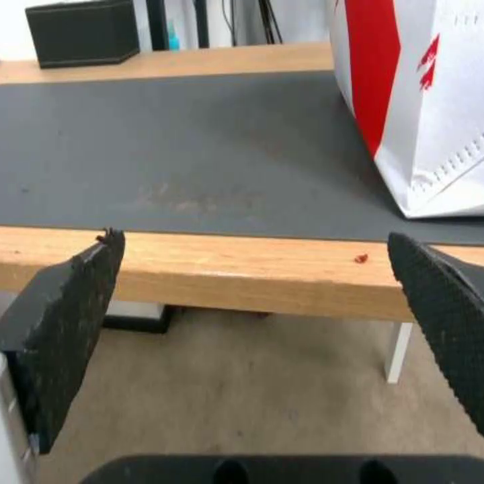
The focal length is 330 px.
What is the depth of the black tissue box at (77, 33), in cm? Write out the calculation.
Physical size ≈ 22.6 cm
Edge pixels: (32, 37), (136, 29)
Size in pixels = sqrt((136 - 32)^2 + (37 - 29)^2) = 104 px
Distance from the camera = focal length * physical size / size in pixels = 330 * 22.6 / 104 = 71.7 cm
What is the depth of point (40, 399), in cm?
7.6
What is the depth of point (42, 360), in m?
0.08
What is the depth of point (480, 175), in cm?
23.1
